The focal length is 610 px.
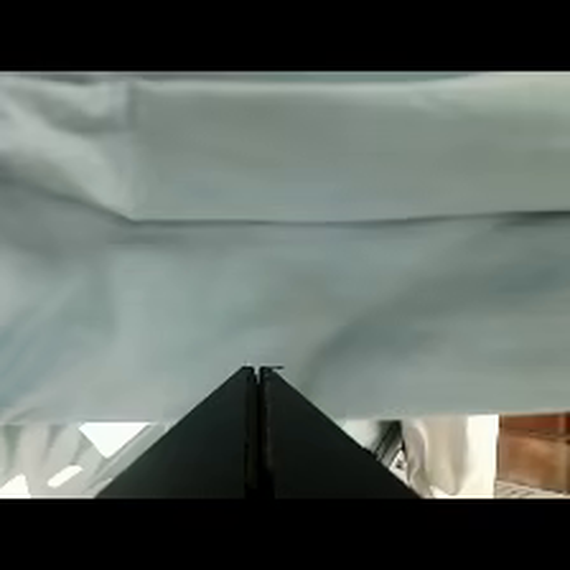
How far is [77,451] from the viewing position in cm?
26.8

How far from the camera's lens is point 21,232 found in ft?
0.822

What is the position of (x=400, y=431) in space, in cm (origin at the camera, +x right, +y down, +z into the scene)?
(12.0, 12.1, 54.4)

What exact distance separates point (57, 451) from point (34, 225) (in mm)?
97

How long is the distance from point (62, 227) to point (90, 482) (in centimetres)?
11.4

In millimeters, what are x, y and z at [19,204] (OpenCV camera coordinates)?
(-101, -37, 250)

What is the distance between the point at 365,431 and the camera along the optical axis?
49.2cm

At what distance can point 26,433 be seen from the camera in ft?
0.817

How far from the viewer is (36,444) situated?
253mm

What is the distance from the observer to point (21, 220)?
9.88 inches

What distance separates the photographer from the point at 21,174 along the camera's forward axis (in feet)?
0.814

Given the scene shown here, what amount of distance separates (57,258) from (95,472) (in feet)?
0.319

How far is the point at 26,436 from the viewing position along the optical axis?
0.249 m

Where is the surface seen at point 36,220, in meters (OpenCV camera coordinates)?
(-0.096, -0.031, 0.256)

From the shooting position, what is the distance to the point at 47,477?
0.841ft
